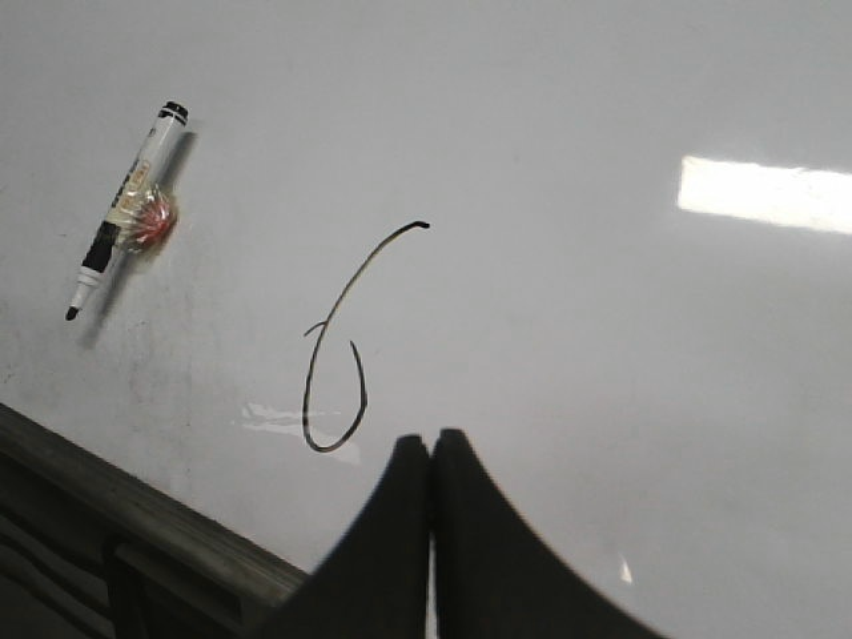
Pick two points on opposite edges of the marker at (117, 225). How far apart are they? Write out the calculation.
Real size ≈ 14.1 cm
Endpoints: (68, 320), (181, 105)
Size in pixels = √((181 - 68)² + (320 - 105)²) = 243 px
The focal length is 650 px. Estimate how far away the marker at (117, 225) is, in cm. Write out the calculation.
Distance from the camera = focal length · real size / size in pixels = 650 · 14.1 / 243 = 37.7 cm
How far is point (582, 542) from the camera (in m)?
0.244
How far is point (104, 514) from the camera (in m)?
0.340
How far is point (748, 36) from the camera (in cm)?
28.2
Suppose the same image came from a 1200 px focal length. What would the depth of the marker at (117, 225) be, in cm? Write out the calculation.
Distance from the camera = focal length · real size / size in pixels = 1200 · 14.1 / 243 = 69.6 cm
